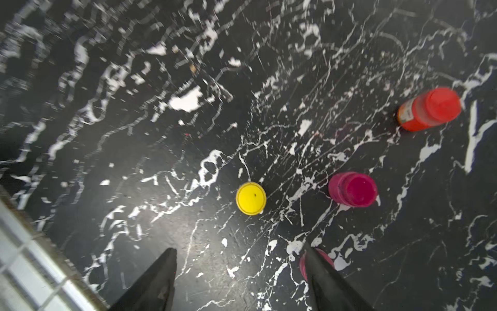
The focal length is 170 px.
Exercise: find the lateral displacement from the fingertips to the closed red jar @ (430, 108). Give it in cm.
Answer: 18.6 centimeters to the right, roughly.
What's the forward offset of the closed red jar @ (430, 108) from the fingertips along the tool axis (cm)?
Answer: Still 11.3 centimeters.
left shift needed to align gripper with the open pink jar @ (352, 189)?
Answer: No.
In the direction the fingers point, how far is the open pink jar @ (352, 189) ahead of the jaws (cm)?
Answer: It's 7.5 centimeters.
